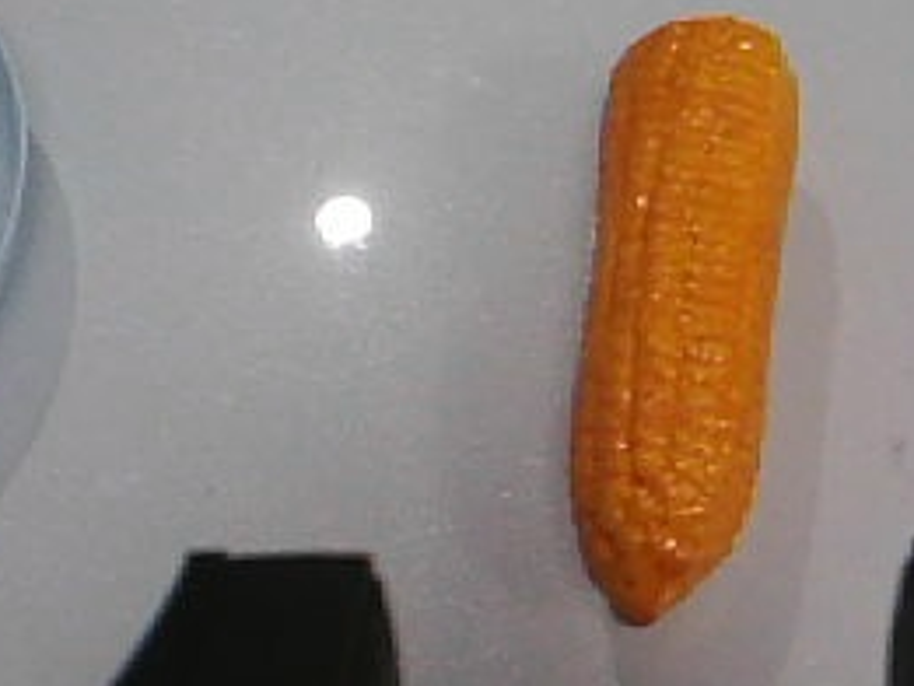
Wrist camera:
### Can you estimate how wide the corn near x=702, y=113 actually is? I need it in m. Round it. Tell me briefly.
The real width of the corn near x=702, y=113 is roughly 0.04 m.

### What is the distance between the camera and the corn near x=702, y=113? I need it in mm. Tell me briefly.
The depth of the corn near x=702, y=113 is 366 mm.

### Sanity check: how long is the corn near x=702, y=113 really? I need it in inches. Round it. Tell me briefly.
At its longest, the corn near x=702, y=113 measures roughly 5 in.

